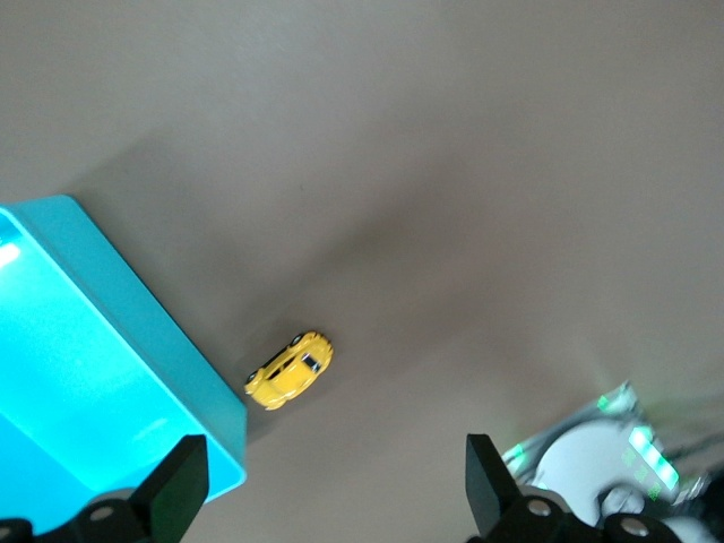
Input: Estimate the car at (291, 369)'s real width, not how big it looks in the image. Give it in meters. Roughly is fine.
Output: 0.05 meters.
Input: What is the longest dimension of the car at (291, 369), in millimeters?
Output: 106 millimeters.
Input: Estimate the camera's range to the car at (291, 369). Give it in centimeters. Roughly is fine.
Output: 47 centimeters.
